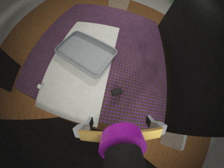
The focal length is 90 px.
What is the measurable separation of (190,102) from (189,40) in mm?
322

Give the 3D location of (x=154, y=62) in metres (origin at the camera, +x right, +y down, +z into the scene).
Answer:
(0.245, -0.122, 0.451)

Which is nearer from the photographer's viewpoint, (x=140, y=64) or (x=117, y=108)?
(x=117, y=108)

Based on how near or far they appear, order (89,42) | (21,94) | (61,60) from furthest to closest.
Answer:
1. (21,94)
2. (89,42)
3. (61,60)

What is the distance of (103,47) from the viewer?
0.421 metres

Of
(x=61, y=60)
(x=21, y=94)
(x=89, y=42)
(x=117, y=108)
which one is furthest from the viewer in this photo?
(x=21, y=94)

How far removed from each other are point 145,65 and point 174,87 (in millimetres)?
208

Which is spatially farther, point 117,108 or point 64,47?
point 64,47

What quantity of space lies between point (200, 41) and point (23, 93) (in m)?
0.906

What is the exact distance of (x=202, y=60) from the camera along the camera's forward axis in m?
0.221

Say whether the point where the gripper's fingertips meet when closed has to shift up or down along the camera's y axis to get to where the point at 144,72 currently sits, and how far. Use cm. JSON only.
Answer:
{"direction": "up", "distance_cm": 12.9}

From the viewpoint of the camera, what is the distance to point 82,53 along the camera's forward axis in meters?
0.393

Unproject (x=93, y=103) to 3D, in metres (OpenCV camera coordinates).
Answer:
(-0.074, 0.076, 0.335)

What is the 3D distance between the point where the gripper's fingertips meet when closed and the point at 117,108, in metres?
0.187

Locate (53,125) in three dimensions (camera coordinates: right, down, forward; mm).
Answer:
(-520, 375, 598)

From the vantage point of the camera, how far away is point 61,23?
452mm

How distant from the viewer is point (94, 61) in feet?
1.278

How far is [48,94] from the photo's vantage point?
1.019 ft

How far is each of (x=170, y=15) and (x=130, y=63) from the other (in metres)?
0.630

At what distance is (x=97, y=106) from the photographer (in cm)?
33.4

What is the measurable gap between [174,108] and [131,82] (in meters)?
0.269

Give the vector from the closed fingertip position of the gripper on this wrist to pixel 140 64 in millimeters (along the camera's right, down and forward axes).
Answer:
(132, -172, 269)

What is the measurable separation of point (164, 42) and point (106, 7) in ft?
1.971

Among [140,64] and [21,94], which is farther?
[21,94]

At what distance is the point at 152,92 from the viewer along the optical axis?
1.283 ft

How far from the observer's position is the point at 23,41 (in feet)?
4.142

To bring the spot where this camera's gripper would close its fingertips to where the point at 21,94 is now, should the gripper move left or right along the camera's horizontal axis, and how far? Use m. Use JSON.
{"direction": "left", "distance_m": 1.645}
